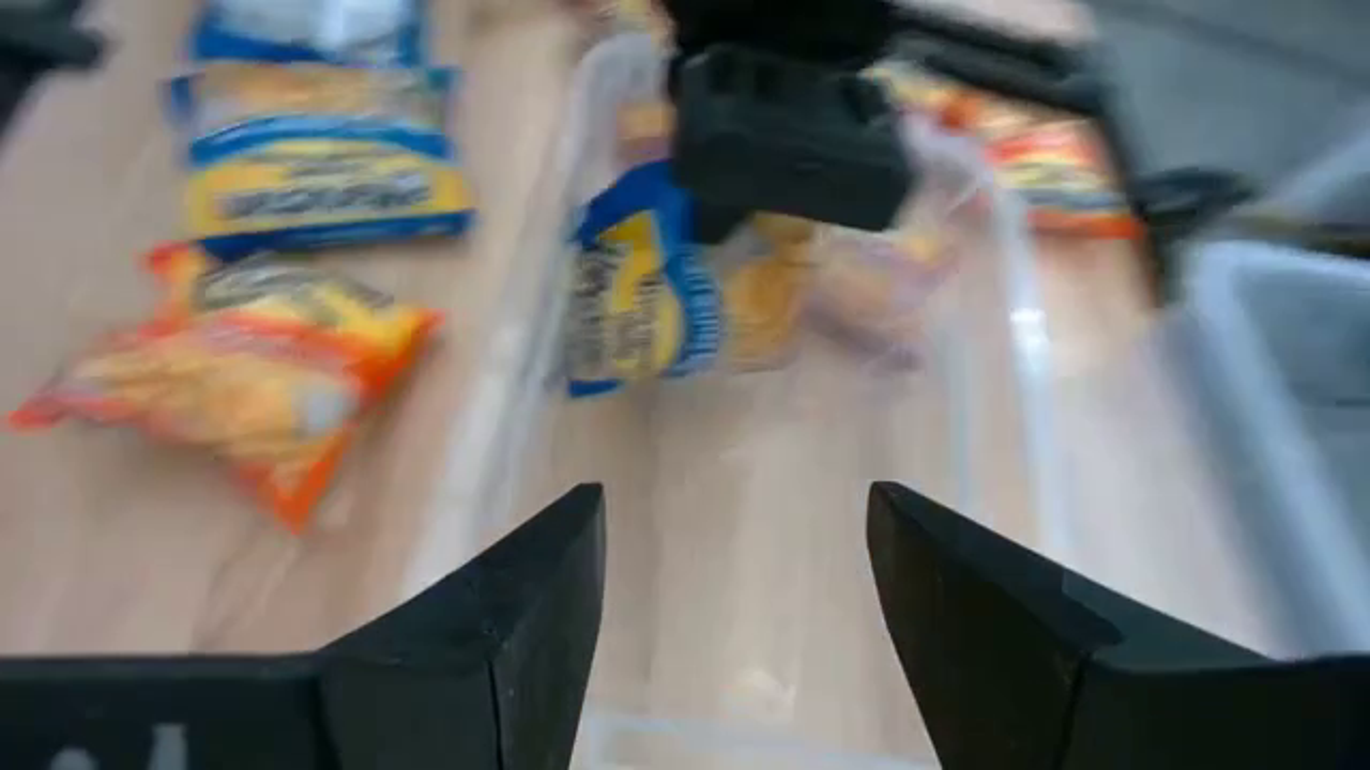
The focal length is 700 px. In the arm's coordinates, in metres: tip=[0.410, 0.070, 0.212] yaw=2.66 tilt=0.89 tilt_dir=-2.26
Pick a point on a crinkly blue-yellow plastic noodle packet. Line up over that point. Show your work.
Crinkly blue-yellow plastic noodle packet: at (322, 150)
Going straight down, the gripper lands at: (576, 680)
Gap right in the picture: about -0.152 m
Gap up in the picture: about 0.242 m
Picture right, in the arm's axes = (cos(yaw), sin(yaw)) = (cos(2.66), sin(2.66)) = (-0.886, 0.463)
Picture up, in the arm's axes = (-sin(yaw), cos(yaw)) = (-0.463, -0.886)
Move = gap right * picture right + gap up * picture up = -0.152 * (-0.886, 0.463) + 0.242 * (-0.463, -0.886) = (0.023, -0.285) m
Target = tip + move = (0.410, 0.070) + (0.023, -0.285) = (0.433, -0.215) m
Distance to move = sqrt(0.023^2 + (-0.285)^2) = 0.286 m
Lined up already (within 0.02 m)? 0.286 >= 0.02, so no
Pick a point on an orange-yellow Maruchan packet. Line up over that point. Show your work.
Orange-yellow Maruchan packet: at (287, 291)
Going straight down, the gripper lands at: (576, 680)
Gap right in the picture: about -0.139 m
Gap up in the picture: about 0.144 m
Picture right, in the arm's axes = (cos(yaw), sin(yaw)) = (cos(2.66), sin(2.66)) = (-0.886, 0.463)
Picture up, in the arm's axes = (-sin(yaw), cos(yaw)) = (-0.463, -0.886)
Move = gap right * picture right + gap up * picture up = -0.139 * (-0.886, 0.463) + 0.144 * (-0.463, -0.886) = (0.056, -0.192) m
Target = tip + move = (0.410, 0.070) + (0.056, -0.192) = (0.466, -0.122) m
Distance to move = sqrt(0.056^2 + (-0.192)^2) = 0.200 m
Lined up already (within 0.02 m)? 0.200 >= 0.02, so no
